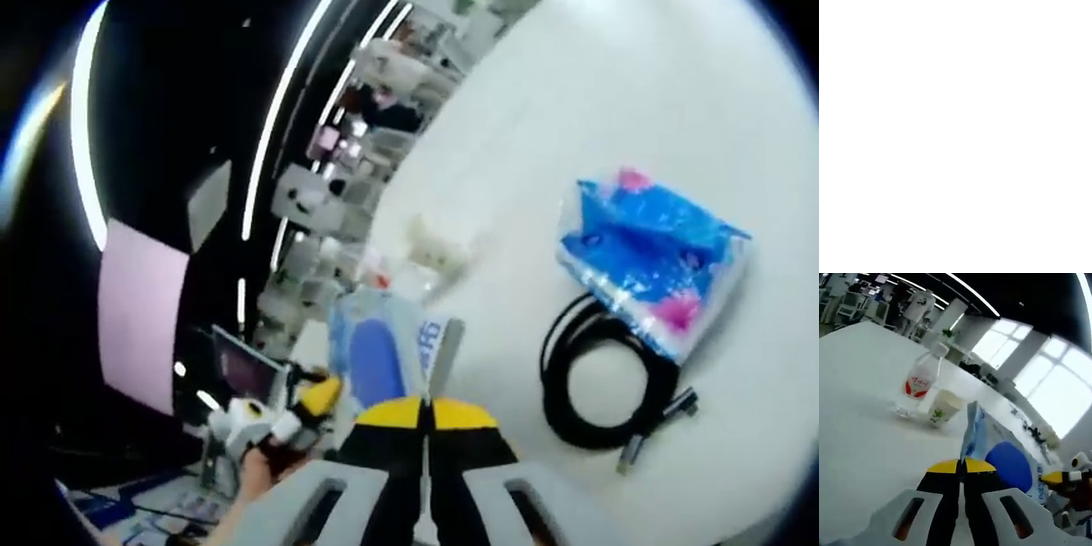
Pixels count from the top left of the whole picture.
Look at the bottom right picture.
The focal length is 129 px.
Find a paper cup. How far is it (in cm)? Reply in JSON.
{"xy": [941, 407], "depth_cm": 29.1}
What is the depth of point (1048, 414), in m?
2.001
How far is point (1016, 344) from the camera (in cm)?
303.2
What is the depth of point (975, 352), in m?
4.277
